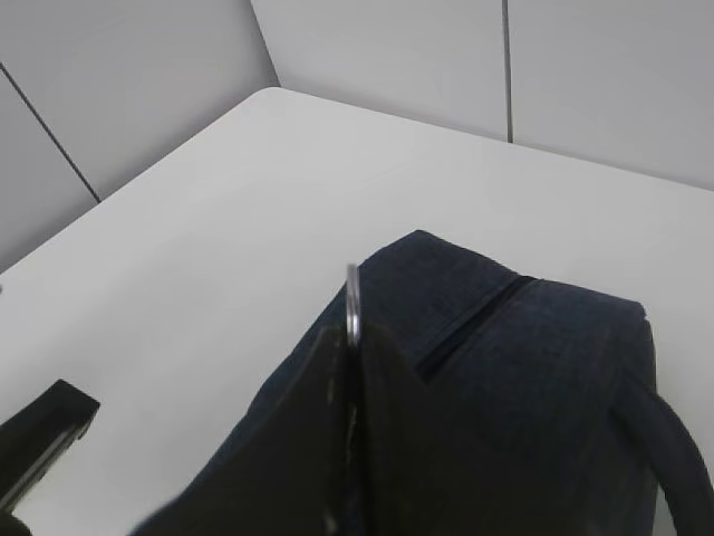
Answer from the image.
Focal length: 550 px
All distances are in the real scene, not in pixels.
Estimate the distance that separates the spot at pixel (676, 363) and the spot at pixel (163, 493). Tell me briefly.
Close to 37.3 centimeters.
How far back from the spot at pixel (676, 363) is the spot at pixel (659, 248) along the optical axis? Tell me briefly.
Just about 7.6 centimeters.
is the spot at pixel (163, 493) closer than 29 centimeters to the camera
no
